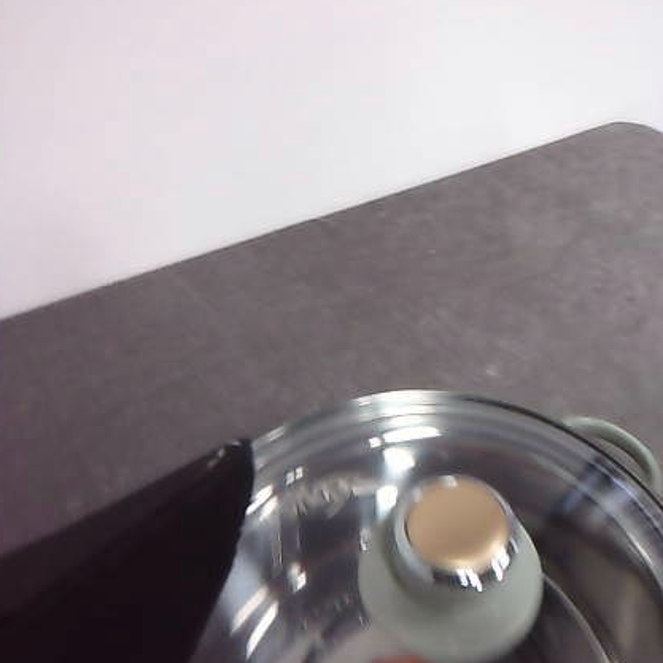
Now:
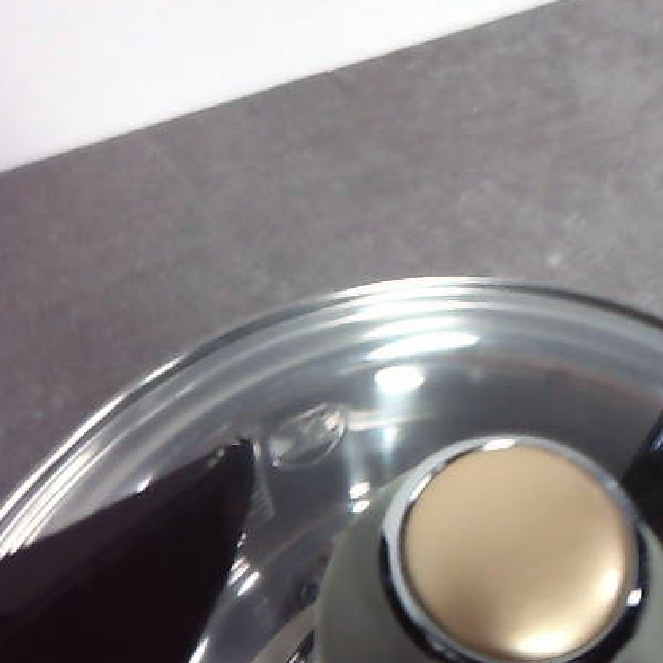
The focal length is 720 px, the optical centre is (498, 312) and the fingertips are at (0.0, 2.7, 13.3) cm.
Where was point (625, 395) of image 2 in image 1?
[531, 468]
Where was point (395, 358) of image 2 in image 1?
[388, 444]
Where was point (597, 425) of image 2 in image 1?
[512, 485]
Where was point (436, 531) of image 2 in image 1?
[421, 517]
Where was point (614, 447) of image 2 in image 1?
[529, 504]
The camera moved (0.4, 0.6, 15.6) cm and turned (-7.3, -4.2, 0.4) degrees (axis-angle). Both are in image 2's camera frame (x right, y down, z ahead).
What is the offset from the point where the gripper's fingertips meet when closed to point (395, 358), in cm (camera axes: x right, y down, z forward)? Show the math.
Match in image 1: (388, 444)
Lens distortion: small
With the camera's turn undone = (388, 444) rotated by (7.3, 4.2, -0.4) degrees = (443, 351)
Disparity in x = 443 − 395 = 48 px
Pixels from centre = 443 − 498 = -55 px
Depth = (focal length × move right − pixels from centre × move ahead) ÷ disparity = (720 × 0.4 − (-55) × 15.6) ÷ 48 = (288 − (-858)) ÷ 48 = 1146 ÷ 48 = 23.9 cm
Right of the camera = (x − centre x) × depth ÷ focal length = (395 − 498) × 23.9 ÷ 720 = -3.4 cm
Down from the camera = (y − centre y) × depth ÷ focal length = (358 − 312) × 23.9 ÷ 720 = 1.5 cm
Offset = (right, down, depth) − fingertips = (-3.4, 1.5, 23.9) − (0.0, 2.7, 13.3) = (-3.4, -1.2, 10.6) cm
Between the fingers? no
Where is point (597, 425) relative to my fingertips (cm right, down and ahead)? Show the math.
Match in image 1: (512, 485)
Lens distortion: small
With the camera's turn undone = (512, 485) rotated by (7.3, 4.2, -0.4) degrees = (565, 391)
Disparity in y = 391 − 425 = -34 px
Pixels from centre = 391 − 312 = 79 px
Depth = (focal length × move down − pixels from centre × move ahead) ÷ disparity = (720 × 0.6 − 79 × 15.6) ÷ (-34) = (432 − 1232.4) ÷ (-34) = -800.4 ÷ (-34) = 23.5 cm
Right of the camera = (x − centre x) × depth ÷ focal length = (597 − 498) × 23.5 ÷ 720 = 3.2 cm
Down from the camera = (y − centre y) × depth ÷ focal length = (425 − 312) × 23.5 ÷ 720 = 3.7 cm
Offset = (right, down, depth) − fingertips = (3.2, 3.7, 23.5) − (0.0, 2.7, 13.3) = (3.2, 1.0, 10.2) cm
Between the fingers? no
